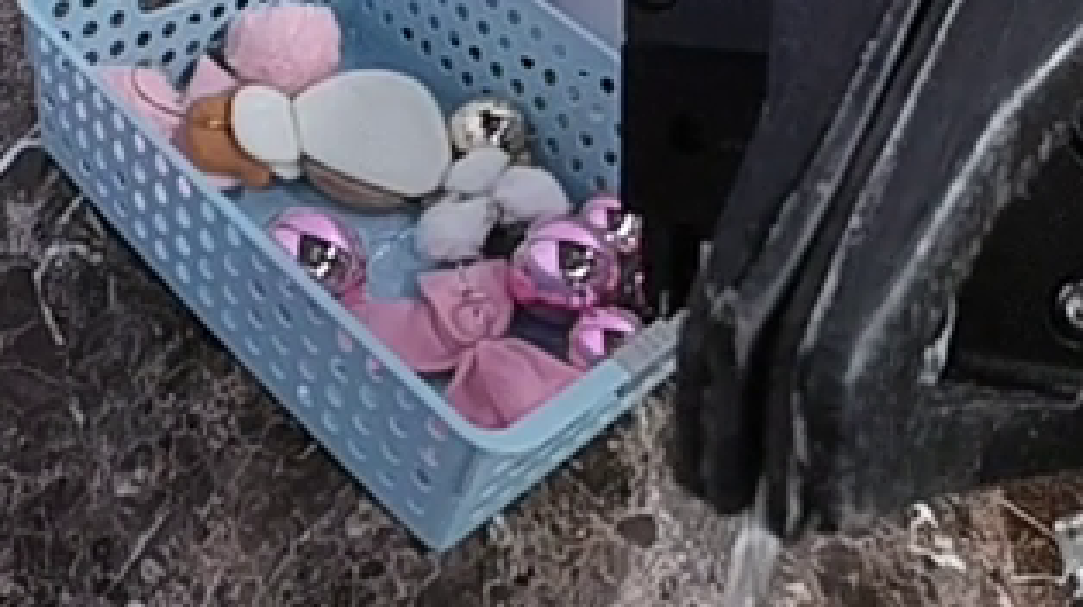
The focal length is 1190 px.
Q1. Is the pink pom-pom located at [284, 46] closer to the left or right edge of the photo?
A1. left

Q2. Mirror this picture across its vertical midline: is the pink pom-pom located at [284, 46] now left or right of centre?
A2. right

